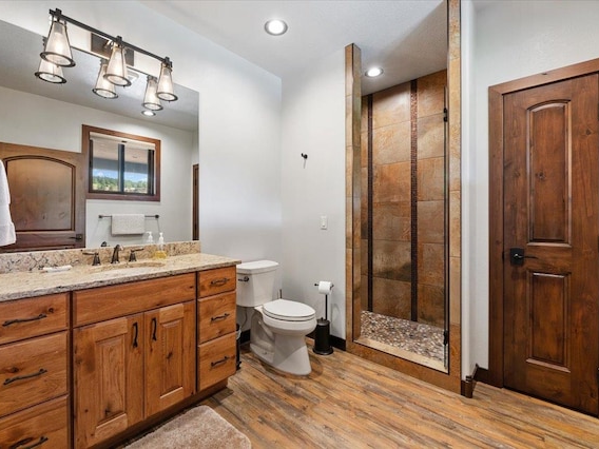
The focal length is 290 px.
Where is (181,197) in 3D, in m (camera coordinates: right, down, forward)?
(-0.96, -0.22, 2.34)

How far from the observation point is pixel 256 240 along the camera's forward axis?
9.47 ft

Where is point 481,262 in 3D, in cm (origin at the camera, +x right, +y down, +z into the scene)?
(132, 28, 215)

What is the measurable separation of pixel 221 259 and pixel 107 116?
126 cm

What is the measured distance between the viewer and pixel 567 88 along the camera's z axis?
185cm

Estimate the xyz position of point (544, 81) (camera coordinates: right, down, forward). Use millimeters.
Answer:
(1573, -919, 1913)

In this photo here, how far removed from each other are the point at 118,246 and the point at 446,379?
8.09 feet

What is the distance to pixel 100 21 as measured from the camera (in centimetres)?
186

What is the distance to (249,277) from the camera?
247cm

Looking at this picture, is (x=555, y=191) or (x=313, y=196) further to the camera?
(x=313, y=196)

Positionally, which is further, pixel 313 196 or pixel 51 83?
pixel 313 196

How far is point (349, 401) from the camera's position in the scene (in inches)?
75.9

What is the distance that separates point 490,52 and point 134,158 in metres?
2.68

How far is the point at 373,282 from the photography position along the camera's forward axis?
3.56 m

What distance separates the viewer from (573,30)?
5.99 ft

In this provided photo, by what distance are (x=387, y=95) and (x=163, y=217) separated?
2.80 meters

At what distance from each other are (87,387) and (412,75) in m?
3.67

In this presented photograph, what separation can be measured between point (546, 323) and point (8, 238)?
3077mm

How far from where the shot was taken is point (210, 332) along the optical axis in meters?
1.87

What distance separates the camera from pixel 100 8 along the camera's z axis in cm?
185

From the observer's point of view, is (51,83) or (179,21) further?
(179,21)

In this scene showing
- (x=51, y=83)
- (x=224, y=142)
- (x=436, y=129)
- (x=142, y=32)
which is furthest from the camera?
(x=436, y=129)

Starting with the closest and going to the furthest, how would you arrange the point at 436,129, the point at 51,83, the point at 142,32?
1. the point at 51,83
2. the point at 142,32
3. the point at 436,129
